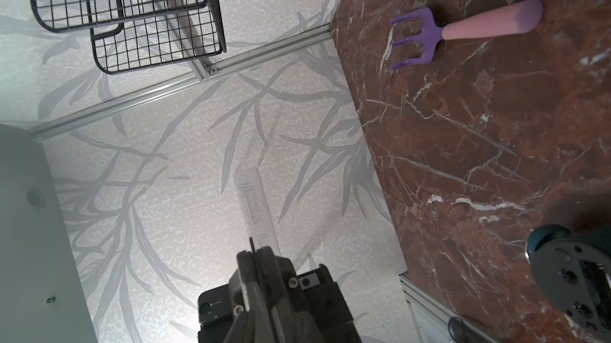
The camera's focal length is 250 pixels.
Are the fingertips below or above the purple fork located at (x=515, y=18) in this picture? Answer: below
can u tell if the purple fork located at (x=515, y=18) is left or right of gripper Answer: right
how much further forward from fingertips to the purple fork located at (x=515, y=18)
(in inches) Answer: 8.2 in
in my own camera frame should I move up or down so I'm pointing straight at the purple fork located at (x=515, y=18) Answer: up
